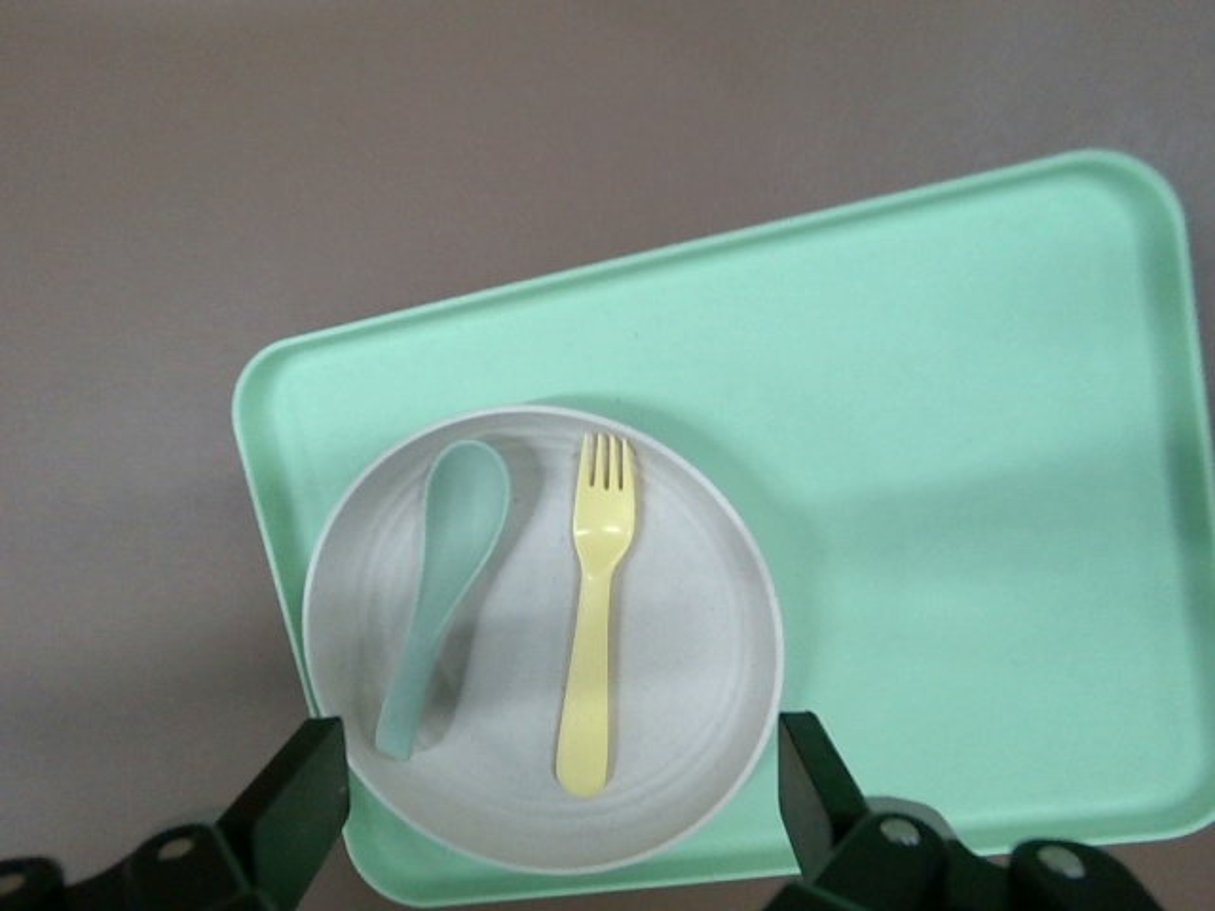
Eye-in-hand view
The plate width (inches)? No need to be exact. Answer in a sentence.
The plate measures 8 inches across.
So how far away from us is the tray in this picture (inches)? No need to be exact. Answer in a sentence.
The z-distance from the camera to the tray is 11 inches.
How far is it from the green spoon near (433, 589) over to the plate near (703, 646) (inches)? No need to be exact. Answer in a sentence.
The actual distance between the green spoon and the plate is close to 5 inches.
